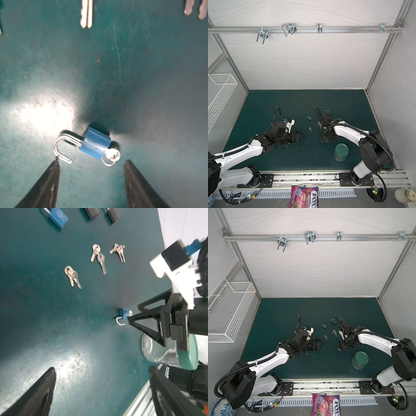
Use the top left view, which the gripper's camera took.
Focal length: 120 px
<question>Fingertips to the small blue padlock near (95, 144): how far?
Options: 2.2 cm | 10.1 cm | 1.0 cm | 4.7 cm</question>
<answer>2.2 cm</answer>
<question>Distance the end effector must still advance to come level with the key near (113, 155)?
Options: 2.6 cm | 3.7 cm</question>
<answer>2.6 cm</answer>
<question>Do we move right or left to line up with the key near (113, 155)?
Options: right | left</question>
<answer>right</answer>
